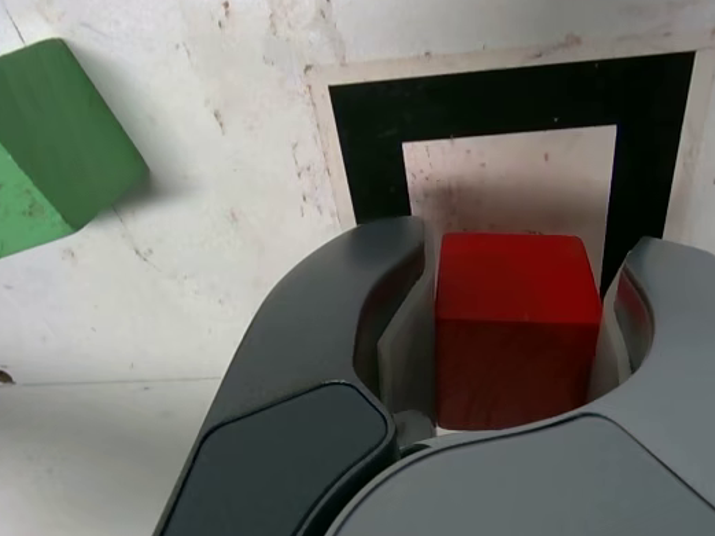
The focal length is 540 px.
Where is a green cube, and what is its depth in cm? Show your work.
Location: (56, 155)
Endpoints: (4, 55), (70, 233)
Span in the image = sqrt((70 - 4)**2 + (233 - 55)**2) = 190 px
Physical span ~ 4.3 cm
Distance = focal length * physical span / span in the image = 540 * 4.3 / 190 = 12.2 cm
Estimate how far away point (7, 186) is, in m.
0.12
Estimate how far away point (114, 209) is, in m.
0.17
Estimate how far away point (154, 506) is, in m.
0.28
